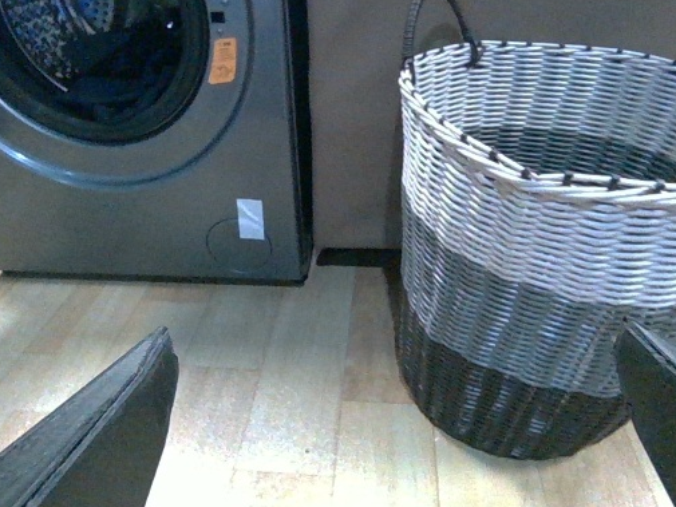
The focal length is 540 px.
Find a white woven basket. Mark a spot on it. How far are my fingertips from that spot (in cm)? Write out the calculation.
Where the fingertips would meet: pixel (380, 336), depth ~ 10.0 cm
White woven basket: pixel (586, 195), depth ~ 42.9 cm
Ahead = object depth - fingertip depth = 42.9 - 10.0 = 32.9 cm
Right of the fingertips ~ 19.2 cm
Down from the fingertips ~ -3.9 cm
Straight-line distance = sqrt(ahead**2 + right**2 + down**2) = sqrt(32.9**2 + 19.2**2 + (-3.9)**2) = 38.3 cm
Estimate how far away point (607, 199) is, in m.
0.43
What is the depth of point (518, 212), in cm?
46.7
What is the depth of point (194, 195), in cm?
87.9
